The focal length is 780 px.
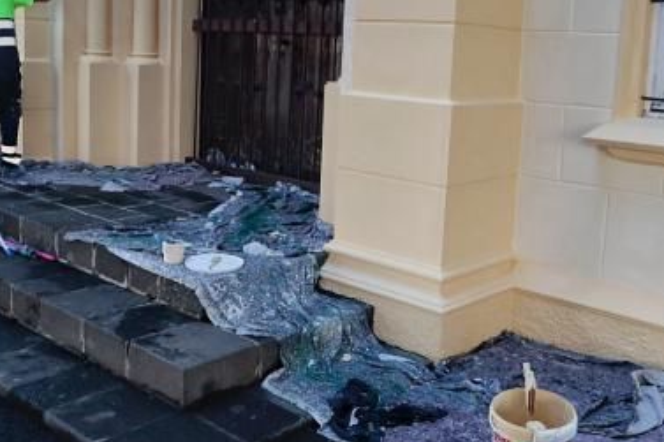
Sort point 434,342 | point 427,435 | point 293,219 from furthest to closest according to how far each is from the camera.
1. point 293,219
2. point 434,342
3. point 427,435

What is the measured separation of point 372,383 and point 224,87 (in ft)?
10.8

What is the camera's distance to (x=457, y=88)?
3.23 metres

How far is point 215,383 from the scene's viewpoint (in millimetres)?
3071

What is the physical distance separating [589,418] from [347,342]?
1067mm

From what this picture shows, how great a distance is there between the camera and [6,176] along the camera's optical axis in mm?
5737

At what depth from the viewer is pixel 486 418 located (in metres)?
2.98

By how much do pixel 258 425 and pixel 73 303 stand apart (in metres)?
1.19

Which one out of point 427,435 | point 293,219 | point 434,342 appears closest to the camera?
point 427,435

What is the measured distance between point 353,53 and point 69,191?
2.53 m

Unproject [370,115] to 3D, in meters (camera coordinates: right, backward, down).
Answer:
(0.18, -3.51, -0.48)

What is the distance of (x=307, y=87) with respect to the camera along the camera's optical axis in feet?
17.1

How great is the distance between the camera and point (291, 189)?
206 inches

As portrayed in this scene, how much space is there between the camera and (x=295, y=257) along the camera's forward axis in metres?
3.85

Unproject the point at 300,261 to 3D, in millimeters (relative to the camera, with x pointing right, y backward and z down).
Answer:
(-147, -3802, 189)

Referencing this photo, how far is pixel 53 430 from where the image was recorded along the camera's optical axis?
9.55ft

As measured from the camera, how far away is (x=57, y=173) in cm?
582

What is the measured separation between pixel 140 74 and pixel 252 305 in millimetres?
3088

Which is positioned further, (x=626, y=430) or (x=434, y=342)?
(x=434, y=342)

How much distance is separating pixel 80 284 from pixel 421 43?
2.02 meters

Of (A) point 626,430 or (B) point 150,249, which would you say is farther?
(B) point 150,249

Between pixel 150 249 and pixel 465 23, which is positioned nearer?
pixel 465 23

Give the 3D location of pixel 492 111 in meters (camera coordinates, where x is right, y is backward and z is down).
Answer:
(0.72, -3.43, -0.49)
